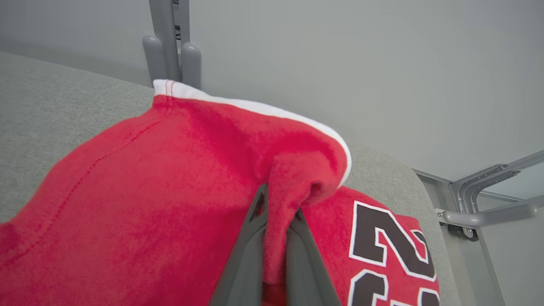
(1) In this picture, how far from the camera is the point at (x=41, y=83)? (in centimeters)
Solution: It's roughly 19.2 centimeters from the lens.
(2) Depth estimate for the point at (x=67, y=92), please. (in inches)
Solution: The camera is 7.6 inches from the point at (x=67, y=92).
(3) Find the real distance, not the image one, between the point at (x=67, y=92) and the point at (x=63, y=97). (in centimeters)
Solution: roughly 0.7 centimeters
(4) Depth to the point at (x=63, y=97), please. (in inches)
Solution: Looks like 7.5 inches.
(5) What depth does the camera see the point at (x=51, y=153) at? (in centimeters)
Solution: Roughly 16.2 centimeters.
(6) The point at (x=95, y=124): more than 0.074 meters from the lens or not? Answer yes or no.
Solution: Yes
